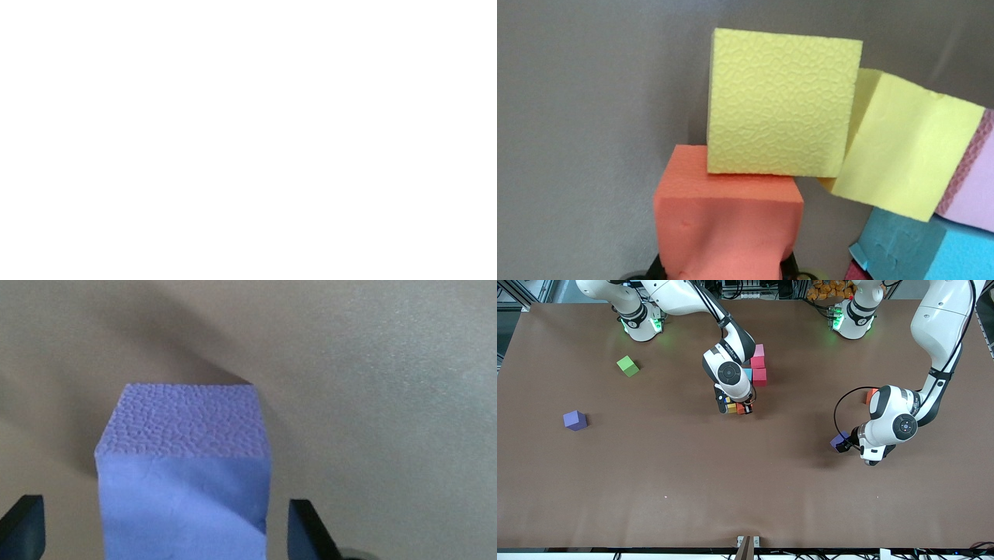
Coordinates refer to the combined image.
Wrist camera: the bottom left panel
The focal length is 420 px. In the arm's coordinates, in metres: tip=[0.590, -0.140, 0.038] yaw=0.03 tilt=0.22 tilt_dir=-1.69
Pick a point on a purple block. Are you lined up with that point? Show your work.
Purple block: at (183, 498)
Spot straight below the gripper: (166, 520)
Error right in the picture ≈ 0.009 m
Error up in the picture ≈ 0.023 m
Picture right, in the arm's axes = (cos(yaw), sin(yaw)) = (cos(0.03), sin(0.03)) = (1.000, 0.030)
Picture up, in the arm's axes = (-sin(yaw), cos(yaw)) = (-0.030, 1.000)
Move = error right · picture right + error up · picture up = 0.009 · (1.000, 0.030) + 0.023 · (-0.030, 1.000) = (0.008, 0.023) m
Goal = tip + move = (0.590, -0.140) + (0.008, 0.023) = (0.598, -0.117) m
Length of the move = √(0.008² + 0.023²) = 0.024 m
Lined up (within 0.02 m)? 0.024 ≥ 0.02, so no
